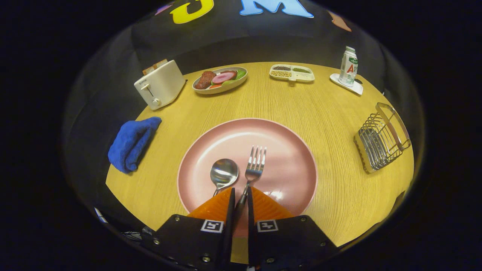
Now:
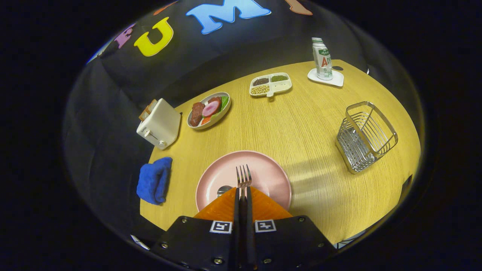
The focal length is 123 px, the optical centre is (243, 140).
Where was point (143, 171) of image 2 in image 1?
[123, 129]
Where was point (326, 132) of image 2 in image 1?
[345, 127]
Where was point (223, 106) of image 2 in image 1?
[238, 77]
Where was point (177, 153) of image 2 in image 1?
[169, 115]
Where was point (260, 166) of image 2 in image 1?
[276, 143]
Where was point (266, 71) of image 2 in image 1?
[289, 63]
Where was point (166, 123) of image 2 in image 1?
[168, 82]
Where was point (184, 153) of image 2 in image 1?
[178, 116]
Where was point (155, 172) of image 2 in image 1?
[136, 129]
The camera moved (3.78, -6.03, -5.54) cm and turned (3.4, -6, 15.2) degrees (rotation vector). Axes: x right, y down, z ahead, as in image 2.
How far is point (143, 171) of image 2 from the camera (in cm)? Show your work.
Same point in image 1: (123, 129)
Lens distortion: too large to triangulate
Estimated depth ≈ 29.9 cm
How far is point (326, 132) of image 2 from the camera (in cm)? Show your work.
Same point in image 1: (345, 127)
Lens distortion: too large to triangulate
Estimated depth ≈ 23.2 cm
